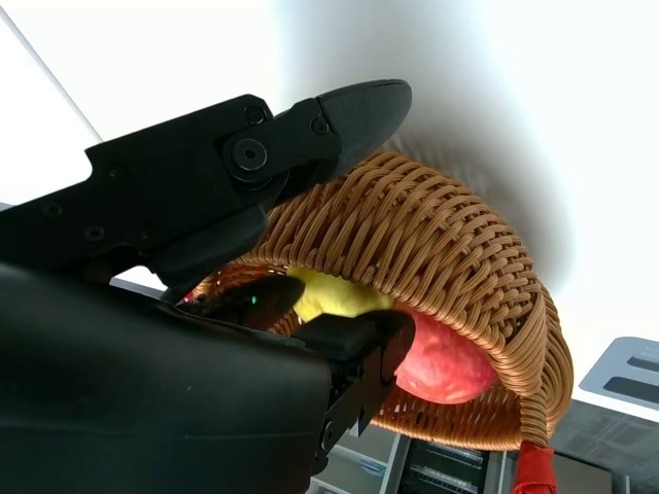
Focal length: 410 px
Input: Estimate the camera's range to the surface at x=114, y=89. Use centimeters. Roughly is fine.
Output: 25 centimeters
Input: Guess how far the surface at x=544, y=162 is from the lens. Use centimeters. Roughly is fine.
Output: 19 centimeters
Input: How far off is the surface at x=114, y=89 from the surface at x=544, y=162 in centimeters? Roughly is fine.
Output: 25 centimeters
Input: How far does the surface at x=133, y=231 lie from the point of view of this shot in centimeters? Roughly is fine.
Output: 7 centimeters
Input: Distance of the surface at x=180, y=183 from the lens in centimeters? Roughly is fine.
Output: 7 centimeters
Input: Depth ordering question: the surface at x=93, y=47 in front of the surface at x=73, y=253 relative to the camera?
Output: no
